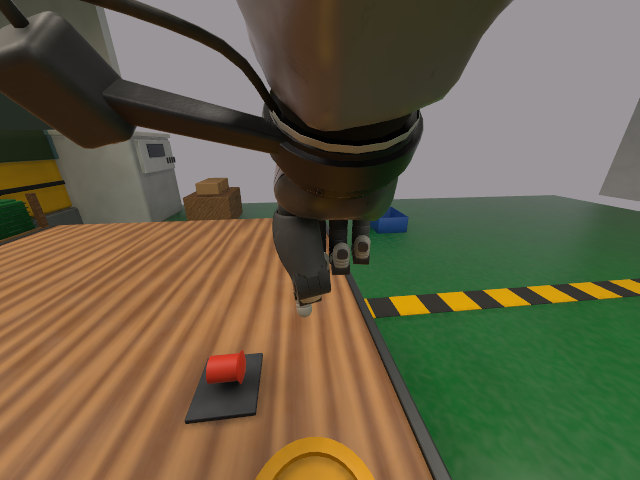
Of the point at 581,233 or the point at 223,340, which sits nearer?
the point at 223,340

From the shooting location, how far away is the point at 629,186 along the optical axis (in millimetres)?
5253

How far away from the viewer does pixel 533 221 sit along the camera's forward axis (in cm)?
377.3

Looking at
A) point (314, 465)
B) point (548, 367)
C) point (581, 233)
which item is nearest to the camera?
point (314, 465)

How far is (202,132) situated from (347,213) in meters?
0.071

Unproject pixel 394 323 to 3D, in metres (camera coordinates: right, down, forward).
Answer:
(0.501, 0.561, 1.618)

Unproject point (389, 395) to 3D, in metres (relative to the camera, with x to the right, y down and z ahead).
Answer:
(0.100, 0.225, 0.348)

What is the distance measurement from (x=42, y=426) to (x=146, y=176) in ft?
12.413

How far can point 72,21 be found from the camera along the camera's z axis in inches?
126.53

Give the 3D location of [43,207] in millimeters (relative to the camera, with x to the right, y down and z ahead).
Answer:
(-3209, -377, 2794)

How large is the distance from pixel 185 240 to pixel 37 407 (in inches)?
24.96

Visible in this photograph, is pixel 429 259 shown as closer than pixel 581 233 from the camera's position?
Yes

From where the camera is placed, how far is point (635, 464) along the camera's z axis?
2.969 feet

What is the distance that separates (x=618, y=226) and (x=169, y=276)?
5.611 m

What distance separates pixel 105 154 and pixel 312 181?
13.398 ft

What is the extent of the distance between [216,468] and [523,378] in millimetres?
1580

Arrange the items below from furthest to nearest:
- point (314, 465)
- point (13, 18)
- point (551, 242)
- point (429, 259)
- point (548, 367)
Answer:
point (551, 242)
point (429, 259)
point (548, 367)
point (314, 465)
point (13, 18)

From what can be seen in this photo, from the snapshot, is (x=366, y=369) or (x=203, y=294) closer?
(x=366, y=369)

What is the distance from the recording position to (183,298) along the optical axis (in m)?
0.567

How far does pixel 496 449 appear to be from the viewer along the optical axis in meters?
0.949

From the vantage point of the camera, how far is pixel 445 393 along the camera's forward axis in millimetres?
1163

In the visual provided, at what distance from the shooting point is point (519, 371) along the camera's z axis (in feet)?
4.186

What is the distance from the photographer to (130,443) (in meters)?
0.292
